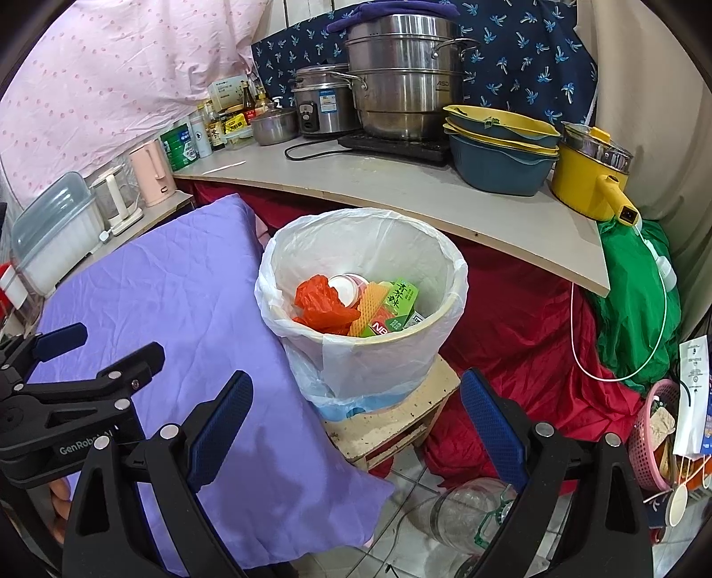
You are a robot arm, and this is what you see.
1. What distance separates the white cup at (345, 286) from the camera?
39.9 cm
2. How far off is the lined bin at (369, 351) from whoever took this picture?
25.8 cm
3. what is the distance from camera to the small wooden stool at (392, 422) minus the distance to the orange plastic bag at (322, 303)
14.4 cm
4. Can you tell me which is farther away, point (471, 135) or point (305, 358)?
Point (471, 135)
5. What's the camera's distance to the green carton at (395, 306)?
36.4 cm
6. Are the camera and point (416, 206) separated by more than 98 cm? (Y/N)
N
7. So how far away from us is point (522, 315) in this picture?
49.6 cm
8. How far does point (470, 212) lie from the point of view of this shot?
38.6 cm
